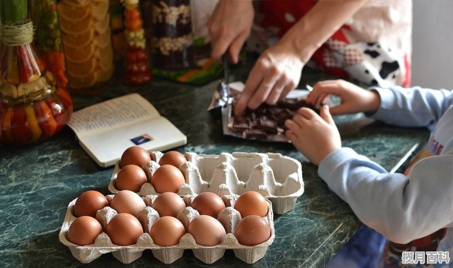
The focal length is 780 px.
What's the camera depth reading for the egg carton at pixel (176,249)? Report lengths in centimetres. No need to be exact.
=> 92
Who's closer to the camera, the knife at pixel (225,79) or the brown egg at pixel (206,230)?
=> brown egg
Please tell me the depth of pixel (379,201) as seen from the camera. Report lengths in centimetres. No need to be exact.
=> 99
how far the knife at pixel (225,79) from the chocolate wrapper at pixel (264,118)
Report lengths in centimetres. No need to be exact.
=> 11
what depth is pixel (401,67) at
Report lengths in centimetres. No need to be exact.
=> 132
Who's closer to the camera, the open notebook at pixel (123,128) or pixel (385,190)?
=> pixel (385,190)
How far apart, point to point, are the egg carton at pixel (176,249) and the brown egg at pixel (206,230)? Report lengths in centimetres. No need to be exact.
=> 4
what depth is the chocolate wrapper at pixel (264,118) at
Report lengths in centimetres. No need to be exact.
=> 119
